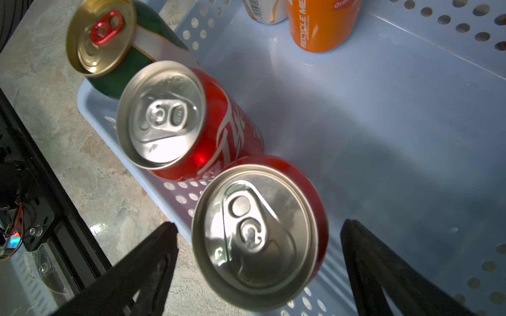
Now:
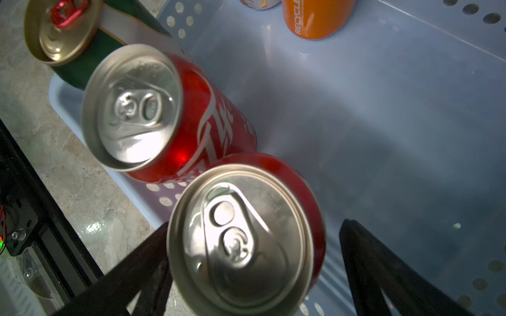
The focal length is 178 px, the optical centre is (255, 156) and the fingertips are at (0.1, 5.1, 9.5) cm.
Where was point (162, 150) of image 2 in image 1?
[187, 152]
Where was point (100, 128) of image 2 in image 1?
[131, 132]
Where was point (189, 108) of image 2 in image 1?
[211, 115]
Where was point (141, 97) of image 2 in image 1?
[169, 105]
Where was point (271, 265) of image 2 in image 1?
[281, 250]
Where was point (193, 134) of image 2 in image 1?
[213, 138]
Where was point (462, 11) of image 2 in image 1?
[455, 29]
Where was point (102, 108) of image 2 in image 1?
[133, 114]
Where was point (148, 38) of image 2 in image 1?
[171, 53]
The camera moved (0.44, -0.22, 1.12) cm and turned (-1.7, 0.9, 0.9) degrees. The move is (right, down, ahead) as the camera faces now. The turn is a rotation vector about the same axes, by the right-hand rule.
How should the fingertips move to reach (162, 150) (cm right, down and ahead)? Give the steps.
Same point in image 1: (187, 152)
Lens distortion: small
Without the rotation = (187, 152) rotated by (1.7, -0.9, -0.9) degrees = (184, 148)
Shift in x = 184 - 162 = 22 px
Pixels from centre = 184 - 255 = -71 px
Depth = (focal length · move right - pixels from centre · move ahead) / shift = (178 · 0.44 - (-71) · 1.12) / 22 = (78.32 - (-79.52)) / 22 = 157.84 / 22 = 7.2 cm
Right of the camera = (x - centre x) · depth / focal length = (162 - 255) · 7.2 / 178 = -3.8 cm
Down from the camera = (y - centre y) · depth / focal length = (150 - 156) · 7.2 / 178 = -0.2 cm
From the fingertips = (right, down, depth) - fingertips = (-3.8, -0.2, 7.2) - (0.1, 5.1, 9.5) = (-3.9, -5.3, -2.3) cm
Would closing now pinch that exact spot? no
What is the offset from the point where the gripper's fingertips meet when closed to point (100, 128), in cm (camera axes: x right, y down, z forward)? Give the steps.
Same point in image 1: (131, 132)
Lens distortion: small
Without the rotation = (131, 132) rotated by (1.7, -0.9, -0.9) degrees = (126, 128)
Shift in x = 126 - 100 = 26 px
Pixels from centre = 126 - 255 = -129 px
Depth = (focal length · move right - pixels from centre · move ahead) / shift = (178 · 0.44 - (-129) · 1.12) / 26 = (78.32 - (-144.48)) / 26 = 222.8 / 26 = 8.6 cm
Right of the camera ≈ -7.6 cm
Down from the camera ≈ -1.2 cm
From the fingertips = (right, down, depth) - fingertips = (-7.6, -1.2, 8.6) - (0.1, 5.1, 9.5) = (-7.7, -6.3, -0.9) cm
Would closing now pinch that exact spot? no
